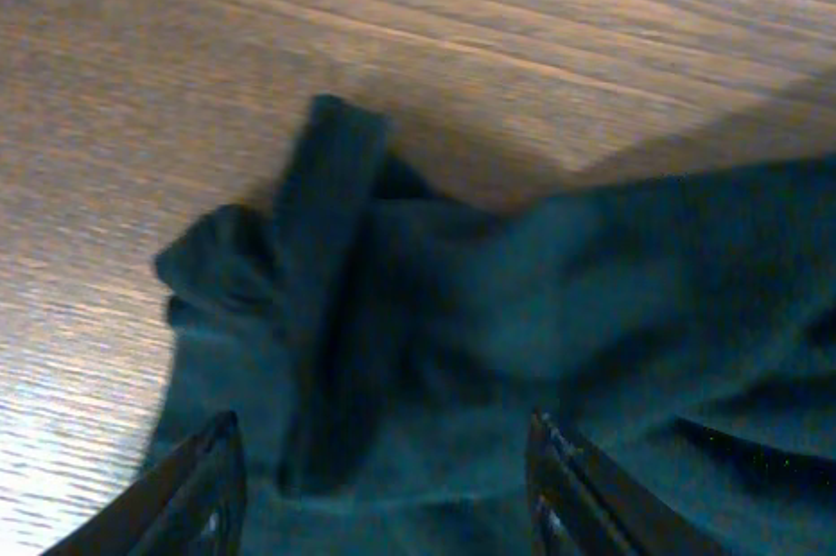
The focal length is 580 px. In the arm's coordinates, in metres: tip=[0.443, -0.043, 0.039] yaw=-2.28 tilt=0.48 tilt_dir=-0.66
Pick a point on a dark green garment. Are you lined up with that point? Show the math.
Dark green garment: at (716, 312)
Going straight down, the gripper lands at: (387, 397)
Error right in the image ≈ 0.071 m
Error up in the image ≈ 0.019 m
Image right, in the arm's axes = (cos(yaw), sin(yaw)) = (cos(-2.28), sin(-2.28)) = (-0.651, -0.759)
Image up, in the arm's axes = (-sin(yaw), cos(yaw)) = (0.759, -0.651)
Move = error right × image right + error up × image up = 0.071 × (-0.651, -0.759) + 0.019 × (0.759, -0.651) = (-0.032, -0.066) m
Target = tip + move = (0.443, -0.043) + (-0.032, -0.066) = (0.411, -0.109) m
Distance to move = √((-0.032)² + (-0.066)²) = 0.073 m
Lined up (within 0.02 m)? 0.073 ≥ 0.02, so no
